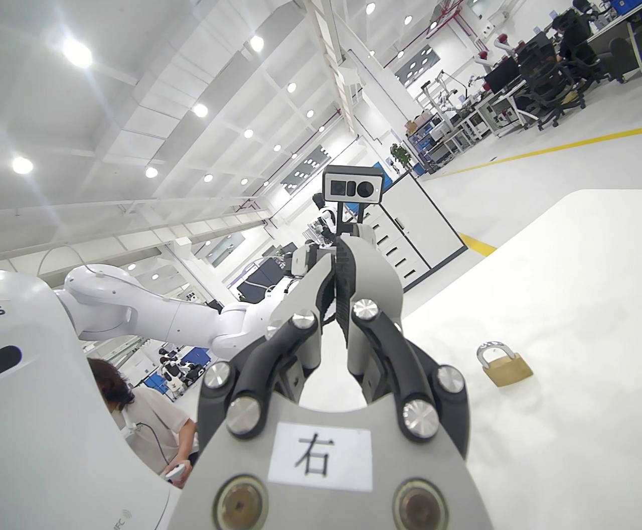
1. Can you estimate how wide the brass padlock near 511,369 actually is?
4.1 cm, roughly.
